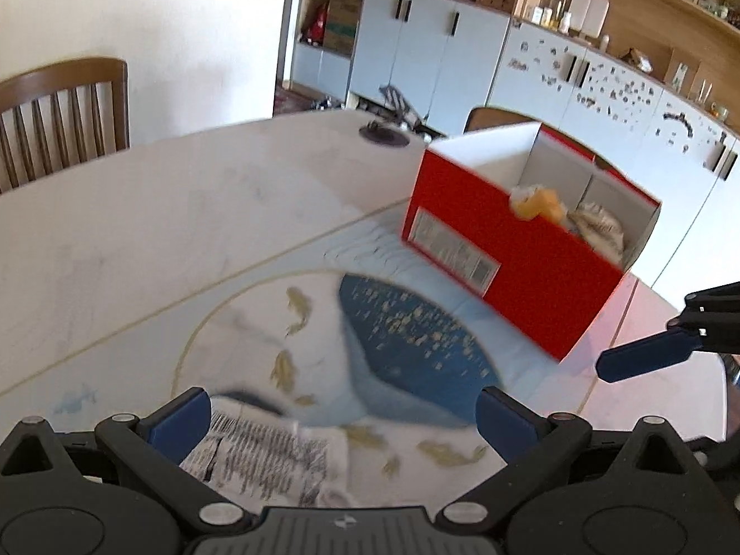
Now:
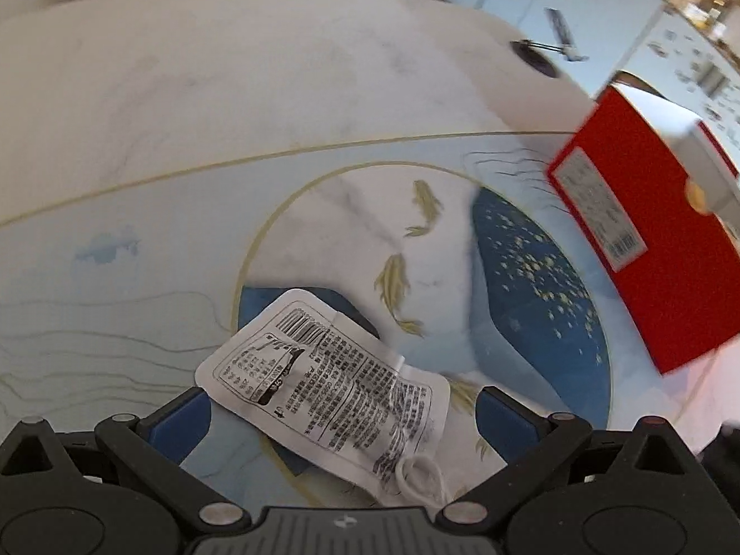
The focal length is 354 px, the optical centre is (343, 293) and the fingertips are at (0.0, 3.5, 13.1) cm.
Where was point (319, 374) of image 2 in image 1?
[237, 449]
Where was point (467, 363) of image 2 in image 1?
[358, 413]
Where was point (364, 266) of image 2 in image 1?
[259, 367]
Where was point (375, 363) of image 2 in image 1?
[276, 432]
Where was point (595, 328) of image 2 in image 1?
[475, 348]
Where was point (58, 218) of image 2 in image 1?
[33, 386]
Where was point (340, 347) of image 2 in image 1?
[249, 428]
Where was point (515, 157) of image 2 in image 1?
[372, 237]
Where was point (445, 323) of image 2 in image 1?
[333, 389]
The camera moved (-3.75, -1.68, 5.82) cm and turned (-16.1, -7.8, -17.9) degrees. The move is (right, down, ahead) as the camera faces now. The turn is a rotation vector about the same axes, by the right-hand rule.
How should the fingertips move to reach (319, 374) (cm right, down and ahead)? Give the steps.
Same point in image 1: (237, 449)
Lens distortion: too large to triangulate
Depth by eye ≈ 14.4 cm
Right of the camera = (x − centre x) × depth ÷ focal length = (319 − 343) × 14.4 ÷ 354 = -1.0 cm
Down from the camera = (y − centre y) × depth ÷ focal length = (374 − 293) × 14.4 ÷ 354 = 3.3 cm
From the fingertips = (right, down, depth) − fingertips = (-1.0, 3.3, 14.4) − (0.0, 3.5, 13.1) = (-1.0, -0.2, 1.3) cm
Between the fingers? maybe
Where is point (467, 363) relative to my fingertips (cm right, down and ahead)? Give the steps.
Same point in image 1: (358, 413)
Lens distortion: too large to triangulate
Depth by eye ≈ 16.6 cm
Right of the camera ≈ 6.2 cm
Down from the camera ≈ 3.5 cm
From the fingertips = (right, down, depth) − fingertips = (6.2, 3.5, 16.6) − (0.0, 3.5, 13.1) = (6.2, 0.0, 3.5) cm
Between the fingers? no
